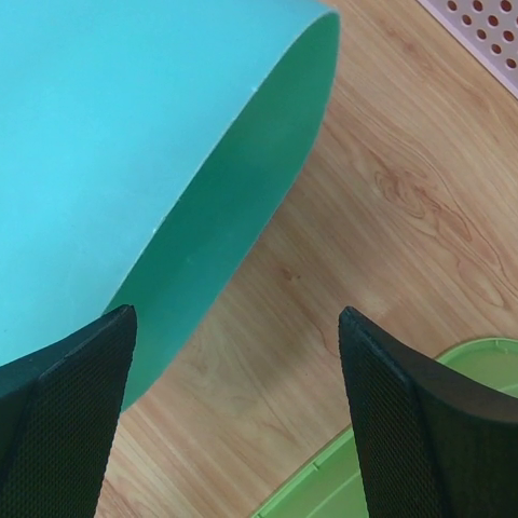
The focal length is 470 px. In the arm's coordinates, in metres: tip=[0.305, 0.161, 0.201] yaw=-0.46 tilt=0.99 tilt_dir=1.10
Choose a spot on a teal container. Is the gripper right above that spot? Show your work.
Teal container: at (56, 146)
Spot straight below the gripper: (245, 315)
Gap right in the picture: about -0.054 m
Gap up in the picture: about 0.051 m
Picture right, in the arm's axes = (cos(yaw), sin(yaw)) = (cos(-0.46), sin(-0.46)) = (0.896, -0.444)
Picture up, in the arm's axes = (-sin(yaw), cos(yaw)) = (0.444, 0.896)
Move = gap right * picture right + gap up * picture up = -0.054 * (0.896, -0.444) + 0.051 * (0.444, 0.896) = (-0.026, 0.070) m
Goal = tip + move = (0.305, 0.161) + (-0.026, 0.070) = (0.279, 0.231) m
Length of the move = sqrt((-0.026)^2 + 0.070^2) = 0.075 m
Lined up (within 0.02 m)? 0.075 >= 0.02, so no
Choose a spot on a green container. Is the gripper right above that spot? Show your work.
Green container: at (501, 362)
Spot straight below the gripper: (245, 315)
Gap right in the picture: about 0.166 m
Gap up in the picture: about -0.031 m
Picture right, in the arm's axes = (cos(yaw), sin(yaw)) = (cos(-0.46), sin(-0.46)) = (0.896, -0.444)
Picture up, in the arm's axes = (-sin(yaw), cos(yaw)) = (0.444, 0.896)
Move = gap right * picture right + gap up * picture up = 0.166 * (0.896, -0.444) + (-0.031) * (0.444, 0.896) = (0.135, -0.101) m
Goal = tip + move = (0.305, 0.161) + (0.135, -0.101) = (0.440, 0.060) m
Length of the move = sqrt(0.135^2 + (-0.101)^2) = 0.169 m
Lined up (within 0.02 m)? 0.169 >= 0.02, so no
